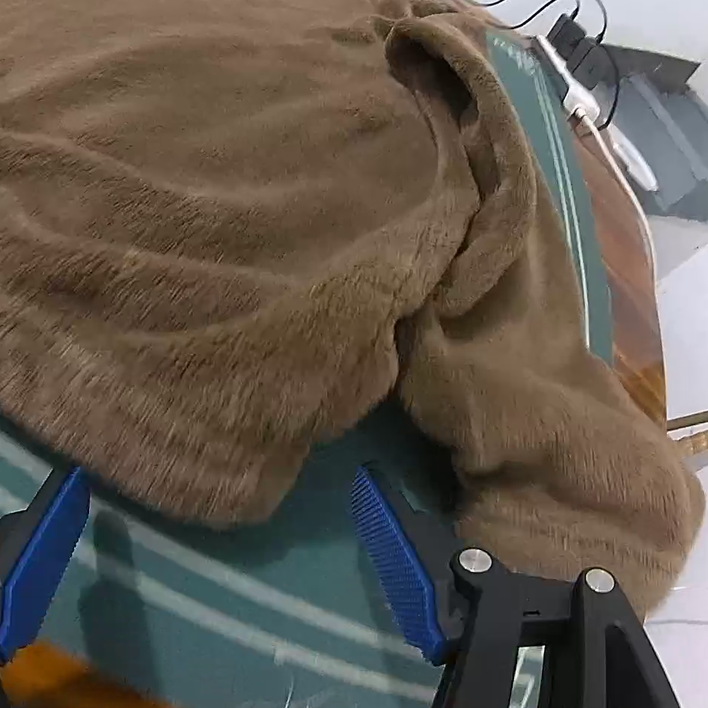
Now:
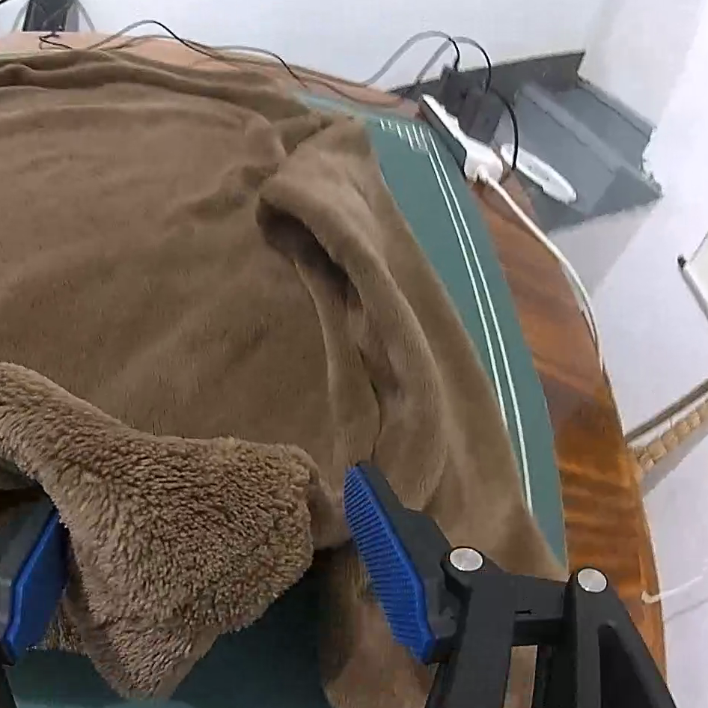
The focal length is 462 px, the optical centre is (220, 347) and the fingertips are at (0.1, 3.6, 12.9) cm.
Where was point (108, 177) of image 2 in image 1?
out of view
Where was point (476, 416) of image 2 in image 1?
[554, 261]
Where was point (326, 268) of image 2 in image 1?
[444, 96]
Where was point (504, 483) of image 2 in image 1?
[569, 316]
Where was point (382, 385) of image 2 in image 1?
[483, 174]
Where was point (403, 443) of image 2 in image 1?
[496, 214]
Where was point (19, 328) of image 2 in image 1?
[167, 67]
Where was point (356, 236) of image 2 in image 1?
[482, 60]
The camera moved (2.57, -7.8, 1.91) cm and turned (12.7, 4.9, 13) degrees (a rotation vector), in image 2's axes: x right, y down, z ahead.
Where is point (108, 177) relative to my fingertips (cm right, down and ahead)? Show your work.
In image 1: out of view, so can't triangulate
Depth ≈ 31.1 cm
Right of the camera ≈ -8.1 cm
Down from the camera ≈ -12.3 cm
From the fingertips = (right, down, depth) - fingertips = (-8.1, -12.3, 31.1) - (0.1, 3.6, 12.9) = (-8.2, -15.9, 18.2) cm
Is that point where the fingertips would close? no
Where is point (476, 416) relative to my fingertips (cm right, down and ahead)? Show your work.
In image 1: (554, 261)
Lens distortion: too large to triangulate
Depth ≈ 22.0 cm
Right of the camera ≈ 13.8 cm
Down from the camera ≈ 3.7 cm
From the fingertips = (right, down, depth) - fingertips = (13.8, 3.7, 22.0) - (0.1, 3.6, 12.9) = (13.7, 0.1, 9.1) cm
Is that point where the fingertips would close? no
